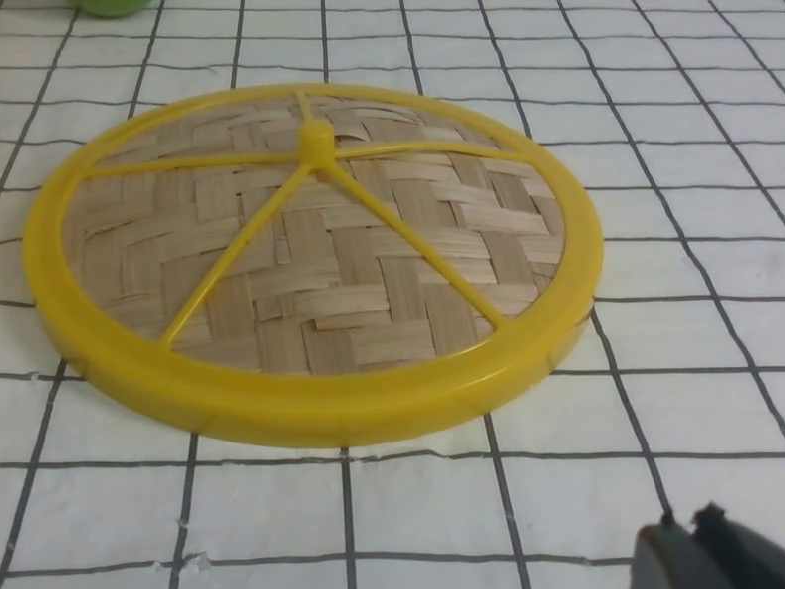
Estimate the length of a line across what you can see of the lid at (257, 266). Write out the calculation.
Real size ≈ 20.9 cm
Edges: (24, 266), (602, 266)
Apparent size = 602 - 24 = 578 px
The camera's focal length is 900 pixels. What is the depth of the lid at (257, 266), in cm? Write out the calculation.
Distance from the camera = focal length * real size / apparent size = 900 * 20.9 / 578 = 32.5 cm
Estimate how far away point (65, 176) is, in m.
0.371
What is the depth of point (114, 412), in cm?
30.0
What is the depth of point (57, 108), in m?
0.451
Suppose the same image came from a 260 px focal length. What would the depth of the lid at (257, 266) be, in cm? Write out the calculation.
Distance from the camera = focal length * real size / apparent size = 260 * 20.9 / 578 = 9.4 cm
